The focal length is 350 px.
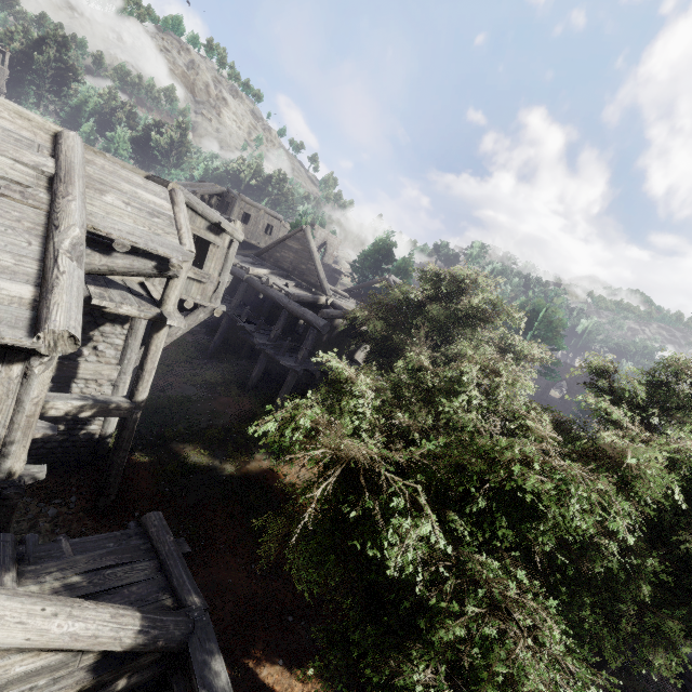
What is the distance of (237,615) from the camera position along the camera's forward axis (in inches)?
330

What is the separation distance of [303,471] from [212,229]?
32.0 feet

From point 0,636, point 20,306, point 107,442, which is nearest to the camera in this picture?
point 0,636

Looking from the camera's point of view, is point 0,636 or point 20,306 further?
point 20,306

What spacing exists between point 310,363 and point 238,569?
346 inches

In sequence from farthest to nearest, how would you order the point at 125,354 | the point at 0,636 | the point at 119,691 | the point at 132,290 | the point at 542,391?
the point at 542,391
the point at 125,354
the point at 132,290
the point at 119,691
the point at 0,636

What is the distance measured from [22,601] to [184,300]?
931 centimetres

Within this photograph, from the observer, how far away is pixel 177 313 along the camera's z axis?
921cm

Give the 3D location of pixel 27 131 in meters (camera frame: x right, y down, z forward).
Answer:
(-6.86, -4.62, 7.45)

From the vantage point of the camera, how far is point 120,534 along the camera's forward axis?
6297 mm

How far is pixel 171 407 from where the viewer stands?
48.6 feet

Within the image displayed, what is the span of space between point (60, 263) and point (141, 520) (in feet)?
16.2

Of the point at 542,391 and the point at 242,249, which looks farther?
the point at 542,391

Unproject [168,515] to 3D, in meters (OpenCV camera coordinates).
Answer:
(-5.41, 5.15, 10.53)

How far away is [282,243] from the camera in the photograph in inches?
878

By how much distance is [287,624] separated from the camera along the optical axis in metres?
8.52

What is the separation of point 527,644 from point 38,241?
29.9ft

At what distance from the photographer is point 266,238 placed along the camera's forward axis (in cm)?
3106

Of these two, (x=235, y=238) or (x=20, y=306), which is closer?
(x=20, y=306)

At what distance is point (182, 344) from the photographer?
20703 millimetres

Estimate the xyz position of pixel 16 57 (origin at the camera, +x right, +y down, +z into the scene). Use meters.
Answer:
(-57.03, -49.92, 59.94)

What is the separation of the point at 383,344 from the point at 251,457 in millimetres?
6750

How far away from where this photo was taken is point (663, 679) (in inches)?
432
